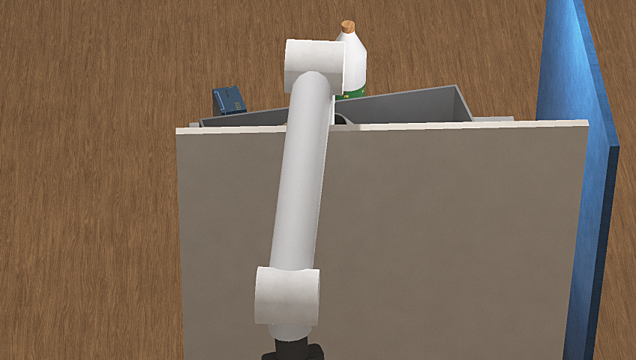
Compared with the spot at pixel [370, 88], is the spot at pixel [379, 216] closer to the camera? (yes/no) yes
Give me the range from the camera to the spot at pixel [302, 341]. (Unit: cm) No need to be exact. Just the number. 383
Which of the spot at pixel [458, 113] and the spot at pixel [316, 120] is at the greater distance from the camera? spot at pixel [458, 113]
What's the distance from my viewpoint to the spot at pixel [333, 356] in cm? No need to be exact. Just the number. 445
Determine the distance from the spot at pixel [458, 113] to the spot at pixel [379, 216]. (Unit: cm) No need to be exact. Just the number. 73
Please determine how far apart the spot at pixel [333, 356] and the spot at pixel [316, 120] are. (Unit: cm) No need to be exact. Just the number. 69
Check whether the distance from the camera to the spot at pixel [370, 88] exceeds 400 centimeters. (yes/no) yes
